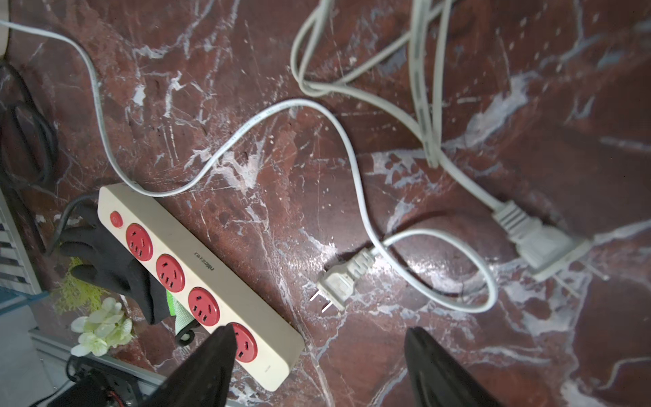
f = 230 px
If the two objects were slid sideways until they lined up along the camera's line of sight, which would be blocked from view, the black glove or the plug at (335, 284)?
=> The black glove
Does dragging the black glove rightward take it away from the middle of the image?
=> No
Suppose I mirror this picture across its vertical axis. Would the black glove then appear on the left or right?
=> Right
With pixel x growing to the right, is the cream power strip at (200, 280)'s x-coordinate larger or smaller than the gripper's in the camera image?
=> Smaller
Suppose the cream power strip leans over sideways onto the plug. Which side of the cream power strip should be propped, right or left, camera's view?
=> Right
